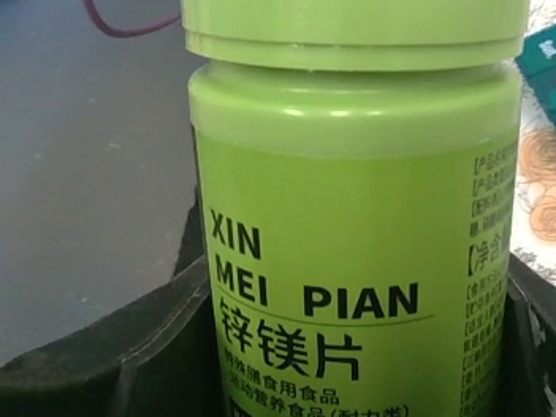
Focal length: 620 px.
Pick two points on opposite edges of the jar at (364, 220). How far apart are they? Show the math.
Actual size ≈ 4.4 cm
Edge pixels: (203, 220), (510, 220)
Size in pixels = 510 - 203 = 307 px
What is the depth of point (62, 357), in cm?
7.5
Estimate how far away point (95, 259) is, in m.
0.449
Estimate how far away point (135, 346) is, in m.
0.081
